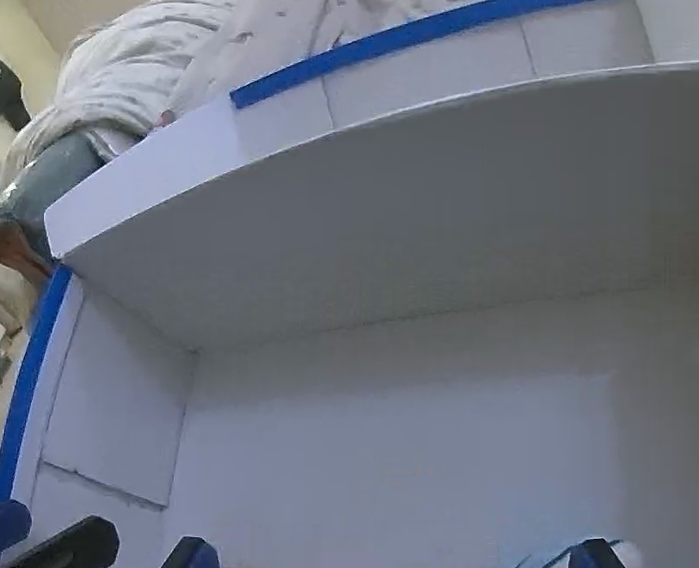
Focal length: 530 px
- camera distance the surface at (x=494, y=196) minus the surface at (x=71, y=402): -5.3 centimeters
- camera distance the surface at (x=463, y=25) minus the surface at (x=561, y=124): 20.0 centimeters
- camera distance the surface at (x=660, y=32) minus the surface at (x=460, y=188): 7.3 centimeters
